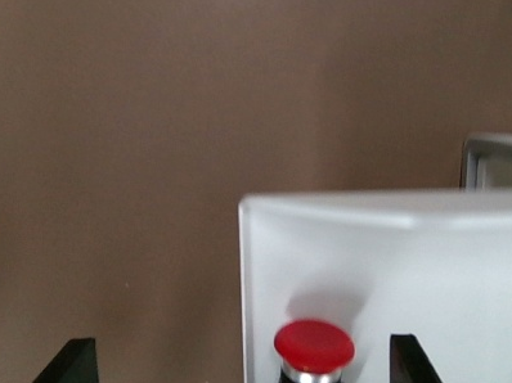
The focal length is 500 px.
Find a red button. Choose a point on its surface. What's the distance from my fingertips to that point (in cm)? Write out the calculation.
Where the fingertips would meet: pixel (244, 345), depth ~ 16.4 cm
Red button: pixel (313, 369), depth ~ 23.1 cm
Forward = object depth - fingertip depth = 23.1 - 16.4 = 6.7 cm
Right of the fingertips ~ 2.8 cm
Down from the fingertips ~ 3.6 cm
Straight-line distance = sqrt(forward**2 + right**2 + down**2) = sqrt(6.7**2 + 2.8**2 + 3.6**2) = 8.1 cm
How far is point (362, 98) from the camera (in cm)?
38.9
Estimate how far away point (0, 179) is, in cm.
39.2
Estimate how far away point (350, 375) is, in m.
0.268
